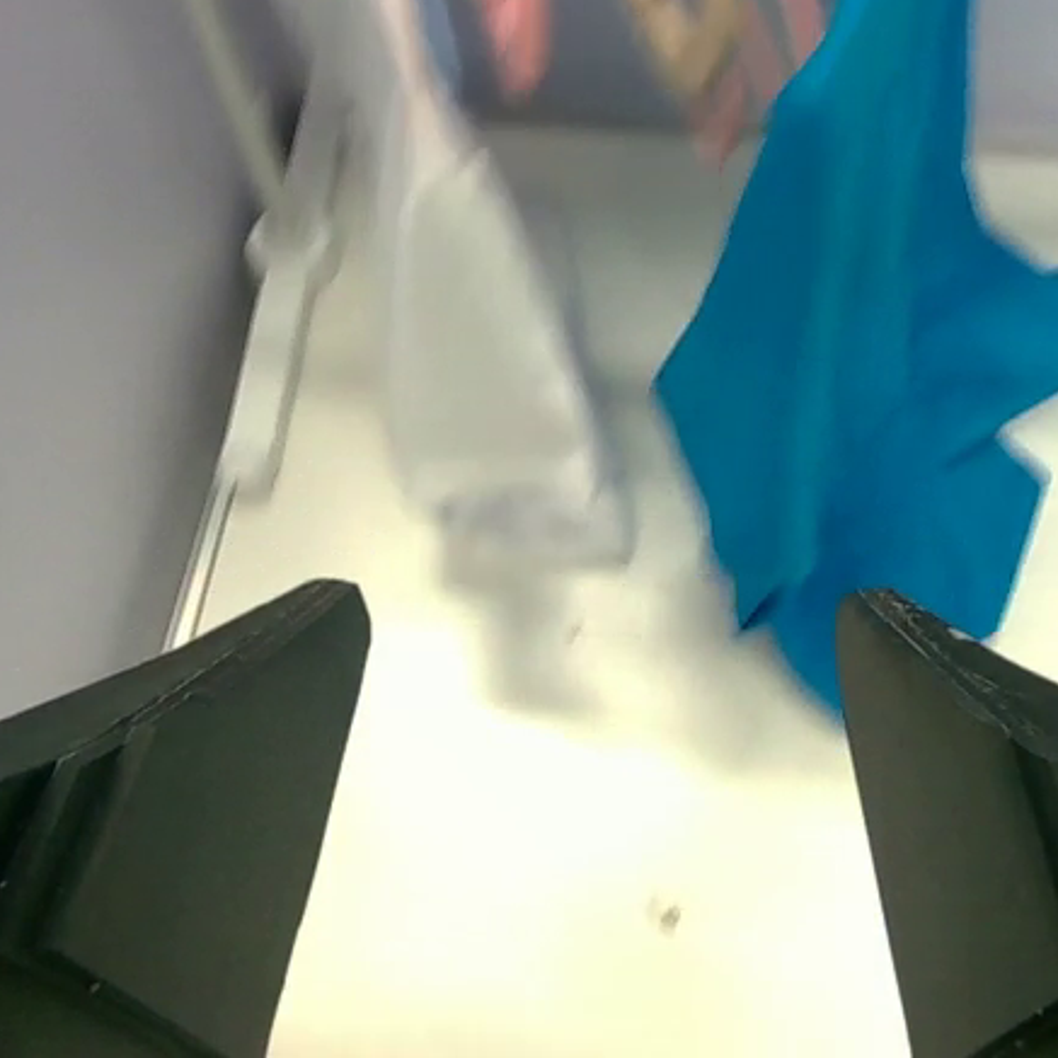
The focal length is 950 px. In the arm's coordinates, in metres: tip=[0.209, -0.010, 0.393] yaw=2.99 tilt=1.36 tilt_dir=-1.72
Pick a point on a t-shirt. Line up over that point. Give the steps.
T-shirt: pixel (882, 381)
Spot straight below the gripper: (610, 867)
Gap right in the image: about 0.151 m
Gap up in the image: about 0.253 m
Image right, in the arm's axes = (cos(yaw), sin(yaw)) = (cos(2.99), sin(2.99)) = (-0.989, 0.151)
Image up, in the arm's axes = (-sin(yaw), cos(yaw)) = (-0.151, -0.989)
Move = gap right * image right + gap up * image up = 0.151 * (-0.989, 0.151) + 0.253 * (-0.151, -0.989) = (-0.188, -0.227) m
Goal = tip + move = (0.209, -0.010) + (-0.188, -0.227) = (0.021, -0.237) m
Length of the move = sqrt((-0.188)^2 + (-0.227)^2) = 0.295 m
Lined up before the move (within 0.02 m)? 0.295 >= 0.02, so no
